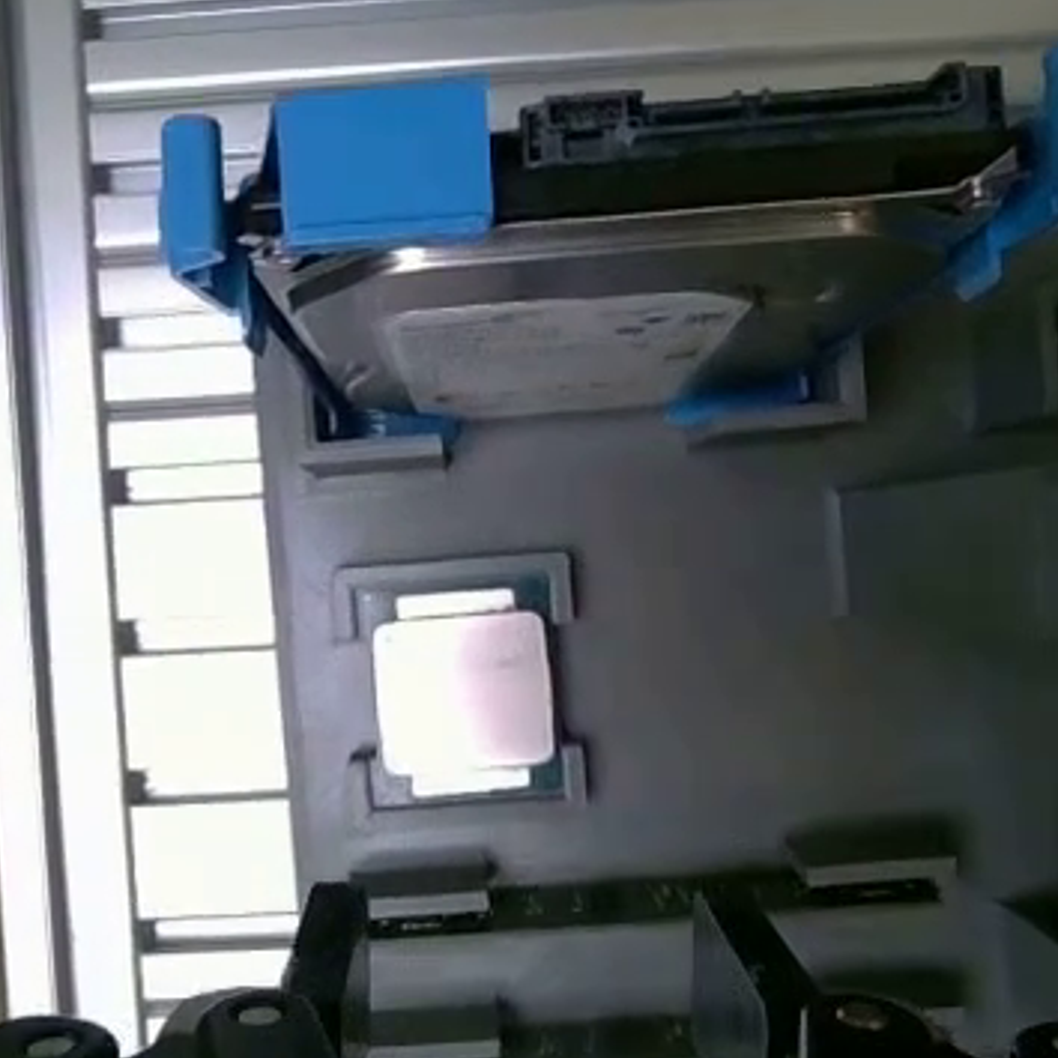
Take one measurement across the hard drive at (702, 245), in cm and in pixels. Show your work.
True size ≈ 9.7 cm
Endpoints: (259, 281), (974, 224)
Size in the image = √((974 - 259)² + (281 - 224)²) = 717 px
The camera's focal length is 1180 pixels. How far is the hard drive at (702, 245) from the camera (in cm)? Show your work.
Distance from the camera = focal length · true size / size in the image = 1180 · 9.7 / 717 = 16.0 cm
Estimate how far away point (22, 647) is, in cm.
30.5
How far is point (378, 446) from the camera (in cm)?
25.8
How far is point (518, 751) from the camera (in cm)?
28.2
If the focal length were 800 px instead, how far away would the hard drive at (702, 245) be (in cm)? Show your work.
Distance from the camera = focal length · true size / size in the image = 800 · 9.7 / 717 = 10.8 cm
